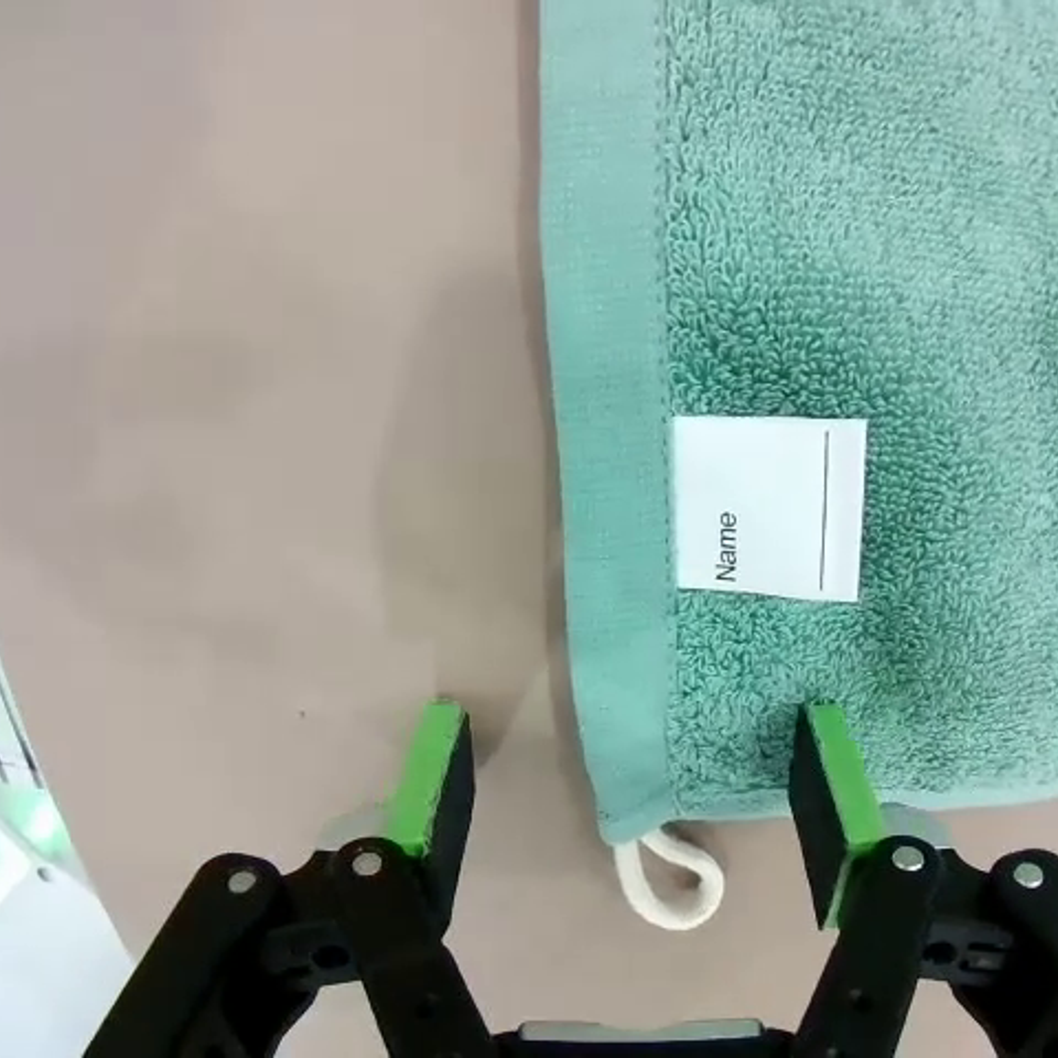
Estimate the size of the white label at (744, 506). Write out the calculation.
Real size ~ 3.2 cm
Edges: (675, 504), (862, 511)
Apparent size = sqrt((862 - 675)**2 + (511 - 504)**2) = 187 px
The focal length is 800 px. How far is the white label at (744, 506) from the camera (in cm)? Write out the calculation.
Distance from the camera = focal length * real size / apparent size = 800 * 3.2 / 187 = 13.7 cm
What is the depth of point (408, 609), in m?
0.143
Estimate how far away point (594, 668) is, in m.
0.145
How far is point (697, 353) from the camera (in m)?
0.124
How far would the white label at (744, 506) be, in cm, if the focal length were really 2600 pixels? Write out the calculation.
Distance from the camera = focal length * real size / apparent size = 2600 * 3.2 / 187 = 44.5 cm
